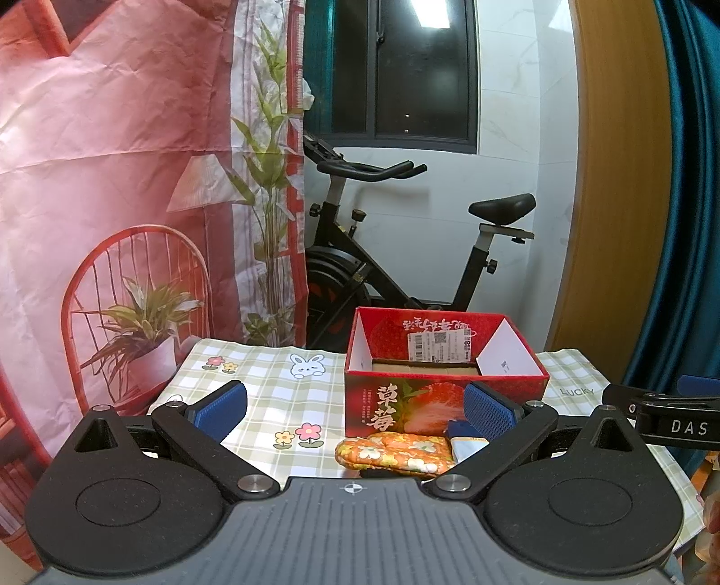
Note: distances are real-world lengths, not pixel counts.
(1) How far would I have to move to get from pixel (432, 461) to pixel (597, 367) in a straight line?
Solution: 797 mm.
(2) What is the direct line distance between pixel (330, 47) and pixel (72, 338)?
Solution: 1809 mm.
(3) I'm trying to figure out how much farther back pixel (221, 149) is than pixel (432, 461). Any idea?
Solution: 350 mm.
